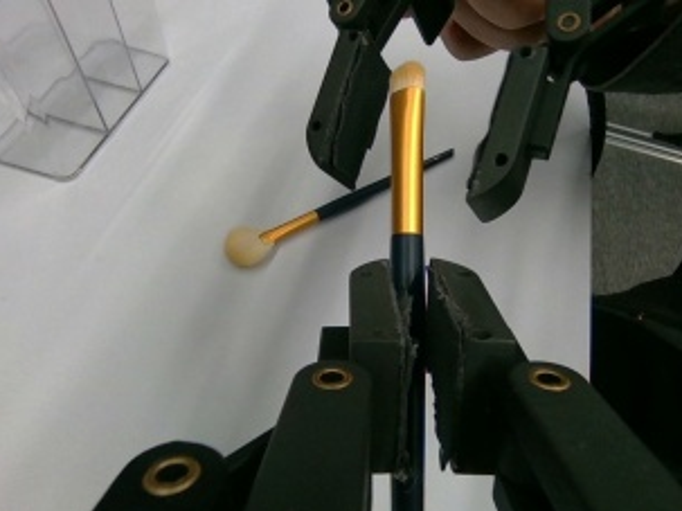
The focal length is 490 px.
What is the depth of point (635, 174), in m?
1.319
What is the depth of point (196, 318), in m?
0.246
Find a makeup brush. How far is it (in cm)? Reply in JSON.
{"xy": [248, 241], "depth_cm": 26.4}
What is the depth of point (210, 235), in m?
0.273
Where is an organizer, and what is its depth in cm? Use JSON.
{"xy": [37, 68], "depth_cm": 24.0}
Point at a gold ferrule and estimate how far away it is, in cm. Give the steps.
Location: (408, 97)
Edge pixels: (407, 88), (407, 232)
Apparent size = 232 - 88 = 144 px
Actual size ~ 2.8 cm
Distance from the camera = focal length * actual size / apparent size = 490 * 2.8 / 144 = 9.5 cm
